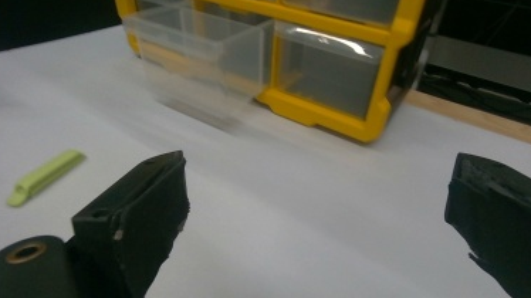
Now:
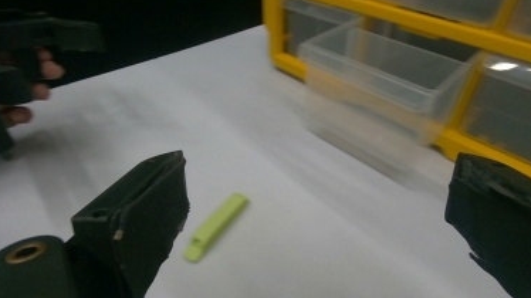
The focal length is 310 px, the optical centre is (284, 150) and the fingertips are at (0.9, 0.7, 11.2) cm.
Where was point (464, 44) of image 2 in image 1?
[263, 15]
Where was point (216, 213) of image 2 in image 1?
[45, 165]
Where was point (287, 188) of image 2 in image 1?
[125, 143]
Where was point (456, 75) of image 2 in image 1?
[242, 34]
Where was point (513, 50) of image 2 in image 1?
[289, 16]
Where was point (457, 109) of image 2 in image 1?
[273, 72]
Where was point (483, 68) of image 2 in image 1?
[277, 33]
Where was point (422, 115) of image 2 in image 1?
[213, 64]
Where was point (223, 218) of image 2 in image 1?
[51, 167]
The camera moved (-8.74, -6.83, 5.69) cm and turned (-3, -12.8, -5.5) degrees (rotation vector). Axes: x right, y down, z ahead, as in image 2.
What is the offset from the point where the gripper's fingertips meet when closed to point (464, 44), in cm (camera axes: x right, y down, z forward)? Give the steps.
Match in image 1: (263, 15)
Lens distortion: small
Corrected for the turn = (263, 15) rotated by (3, 12.8, 5.5) degrees = (347, -5)
Shift in x = 347 - 464 = -117 px
Pixels from centre = 347 - 284 = 63 px
Depth = (focal length × move right - pixels from centre × move ahead) / shift = (310 × (-8.74) - 63 × 5.69) / (-117) = (-2709.4 - 358.47) / (-117) = -3067.87 / (-117) = 26.2 cm
Right of the camera ≈ 15.4 cm
Down from the camera ≈ -9.0 cm
From the fingertips = (right, down, depth) - fingertips = (15.4, -9.0, 26.2) - (0.9, 0.7, 11.2) = (14.5, -9.7, 15.0) cm
Is that point where the fingertips would close? no
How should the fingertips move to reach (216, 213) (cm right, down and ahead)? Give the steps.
Match in image 1: (45, 165)
Lens distortion: small
Corrected for the turn = (45, 165) rotated by (3, 12.8, 5.5) degrees = (141, 131)
Shift in y = 131 - 213 = -82 px
Pixels from centre = 131 - 150 = -19 px
Depth = (focal length × move down - pixels from centre × move ahead) / shift = (310 × (-6.83) - (-19) × 5.69) / (-82) = (-2117.3 - (-108.11)) / (-82) = -2009.19 / (-82) = 24.5 cm
Right of the camera = (x - centre x) × depth / focal length = (216 - 284) × 24.5 / 310 = -5.4 cm
Down from the camera = (y - centre y) × depth / focal length = (213 - 150) × 24.5 / 310 = 5.0 cm
From the fingertips = (right, down, depth) - fingertips = (-5.4, 5.0, 24.5) - (0.9, 0.7, 11.2) = (-6.3, 4.3, 13.3) cm
Is that point where the fingertips would close? no
